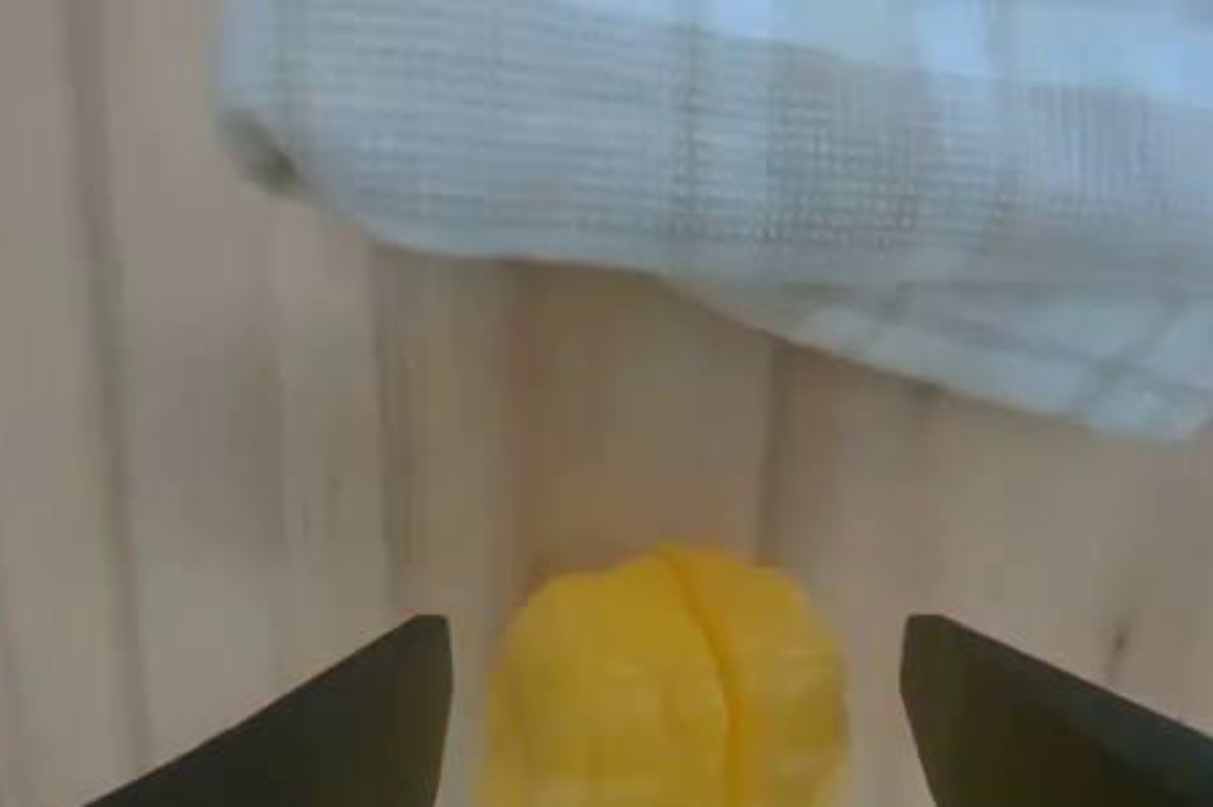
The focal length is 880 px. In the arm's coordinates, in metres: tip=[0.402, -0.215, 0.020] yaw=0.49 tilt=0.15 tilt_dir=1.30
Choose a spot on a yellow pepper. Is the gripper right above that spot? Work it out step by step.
Yellow pepper: at (664, 759)
Spot straight below the gripper: (693, 640)
Offset right in the picture ≈ -0.006 m
Offset up in the picture ≈ -0.008 m
Picture right, in the arm's axes = (cos(yaw), sin(yaw)) = (cos(0.49), sin(0.49)) = (0.882, 0.471)
Picture up, in the arm's axes = (-sin(yaw), cos(yaw)) = (-0.471, 0.882)
Move = offset right × picture right + offset up × picture up = -0.006 × (0.882, 0.471) + (-0.008) × (-0.471, 0.882) = (-0.002, -0.010) m
Target = tip + move = (0.402, -0.215) + (-0.002, -0.010) = (0.400, -0.225) m
Length of the move = √((-0.002)² + (-0.010)²) = 0.010 m
Lined up (within 0.02 m)? 0.010 < 0.02, so yes
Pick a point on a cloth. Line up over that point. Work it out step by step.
Cloth: at (1013, 193)
Spot straight below the gripper: (693, 640)
Offset right in the picture ≈ 0.035 m
Offset up in the picture ≈ 0.053 m
Picture right, in the arm's axes = (cos(yaw), sin(yaw)) = (cos(0.49), sin(0.49)) = (0.882, 0.471)
Picture up, in the arm's axes = (-sin(yaw), cos(yaw)) = (-0.471, 0.882)
Move = offset right × picture right + offset up × picture up = 0.035 × (0.882, 0.471) + 0.053 × (-0.471, 0.882) = (0.006, 0.063) m
Target = tip + move = (0.402, -0.215) + (0.006, 0.063) = (0.408, -0.152) m
Length of the move = √(0.006² + 0.063²) = 0.063 m
Lined up before moving (within 0.02 m)? 0.063 ≥ 0.02, so no
